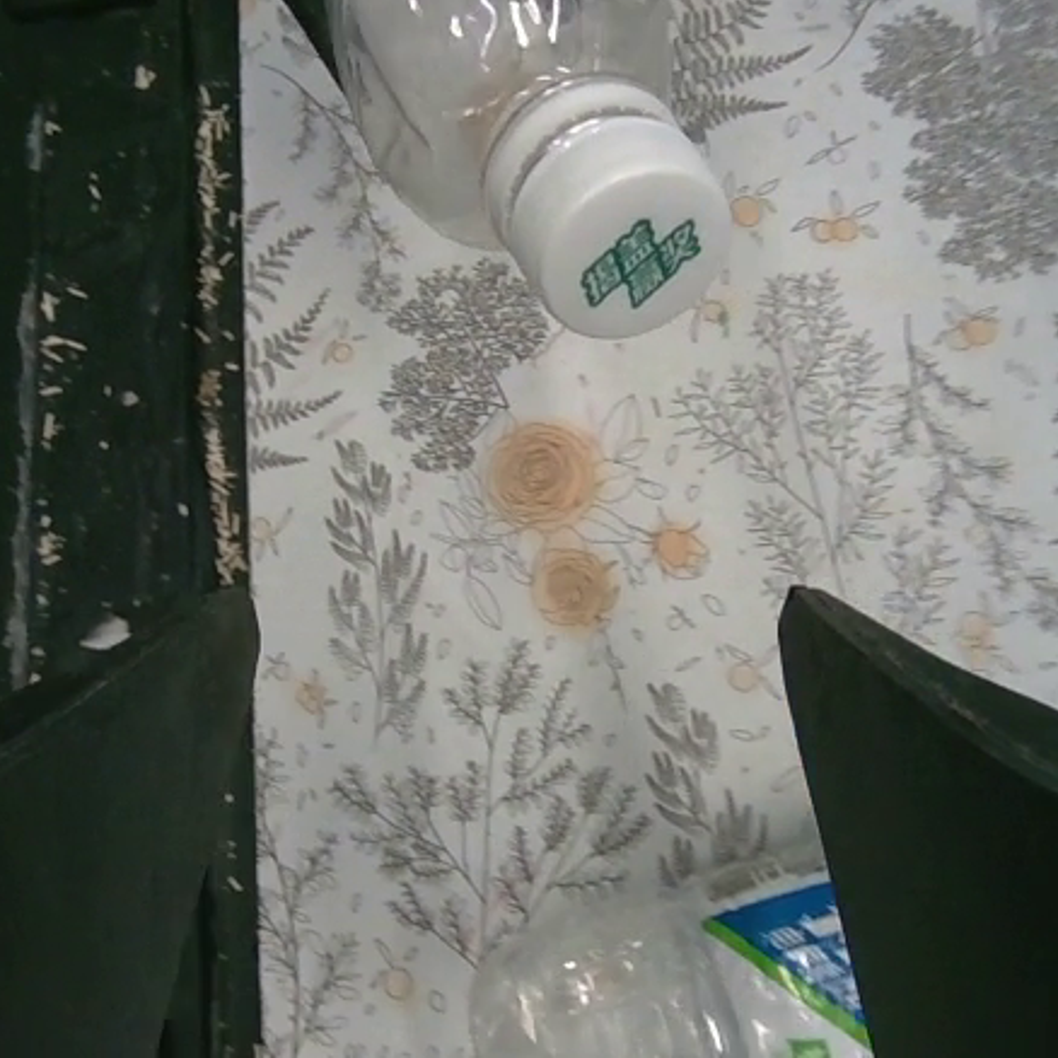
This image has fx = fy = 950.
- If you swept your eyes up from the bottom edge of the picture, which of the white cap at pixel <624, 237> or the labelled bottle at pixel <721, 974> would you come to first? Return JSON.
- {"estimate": "the labelled bottle"}
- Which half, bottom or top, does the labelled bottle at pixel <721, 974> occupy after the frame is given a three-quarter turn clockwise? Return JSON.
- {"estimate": "top"}
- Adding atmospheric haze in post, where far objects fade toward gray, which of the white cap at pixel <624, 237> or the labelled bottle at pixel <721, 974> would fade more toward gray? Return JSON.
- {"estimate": "the labelled bottle"}
